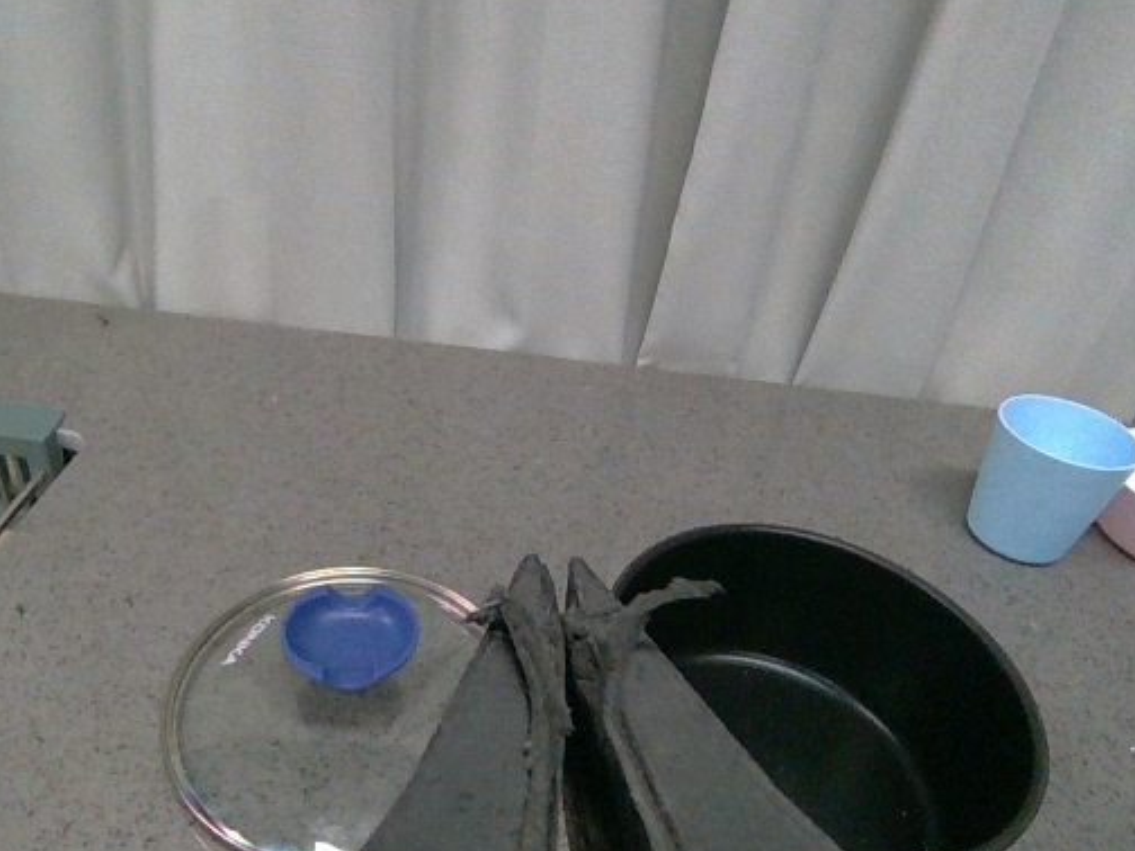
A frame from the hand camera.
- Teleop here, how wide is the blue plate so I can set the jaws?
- Just about 60 mm.
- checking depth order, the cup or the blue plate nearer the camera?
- Looks like the blue plate.
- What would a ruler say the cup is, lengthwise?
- I'd say 104 mm.
